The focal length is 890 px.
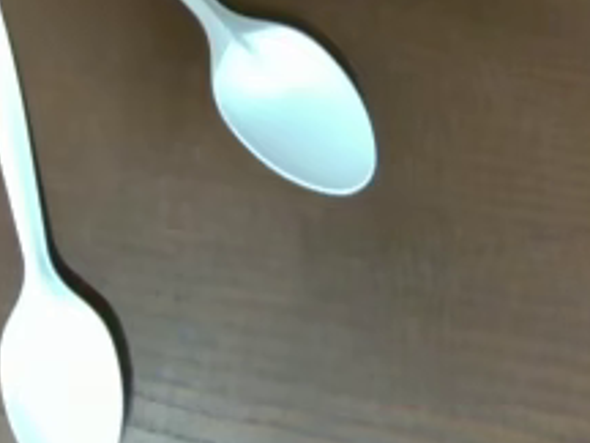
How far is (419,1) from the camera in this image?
0.922 ft

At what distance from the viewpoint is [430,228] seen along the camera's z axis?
28.2 centimetres

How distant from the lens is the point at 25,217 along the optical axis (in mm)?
274

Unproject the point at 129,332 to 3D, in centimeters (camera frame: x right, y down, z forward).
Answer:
(-5.3, 3.5, 27.8)

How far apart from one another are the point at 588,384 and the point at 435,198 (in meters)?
0.07

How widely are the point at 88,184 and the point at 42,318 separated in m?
0.04

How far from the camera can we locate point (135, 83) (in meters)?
0.28

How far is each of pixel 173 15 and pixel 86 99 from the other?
3.9 centimetres

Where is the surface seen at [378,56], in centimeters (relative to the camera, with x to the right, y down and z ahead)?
(2.5, -5.2, 28.1)

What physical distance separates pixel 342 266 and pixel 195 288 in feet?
0.15

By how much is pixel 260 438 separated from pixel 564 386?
95 millimetres

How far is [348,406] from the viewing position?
0.28 meters

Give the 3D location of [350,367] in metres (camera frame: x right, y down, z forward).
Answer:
(0.016, 0.045, 0.282)

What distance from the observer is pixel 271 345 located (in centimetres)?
28.0

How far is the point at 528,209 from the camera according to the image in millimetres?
284

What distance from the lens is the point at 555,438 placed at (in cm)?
28.5

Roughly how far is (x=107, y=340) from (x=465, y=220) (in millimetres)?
118

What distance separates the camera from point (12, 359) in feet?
0.90
